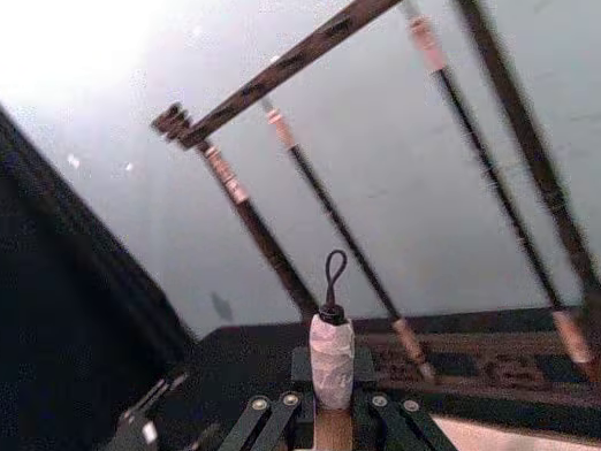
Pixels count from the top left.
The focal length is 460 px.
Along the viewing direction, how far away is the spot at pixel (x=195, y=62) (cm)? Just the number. 56.3
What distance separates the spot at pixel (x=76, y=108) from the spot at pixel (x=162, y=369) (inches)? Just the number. 23.5
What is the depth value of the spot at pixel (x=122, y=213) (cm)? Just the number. 93.2
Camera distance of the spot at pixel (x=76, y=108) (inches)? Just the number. 31.3
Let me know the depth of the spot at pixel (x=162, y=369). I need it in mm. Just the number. 1045
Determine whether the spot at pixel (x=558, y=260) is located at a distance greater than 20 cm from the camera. Yep.
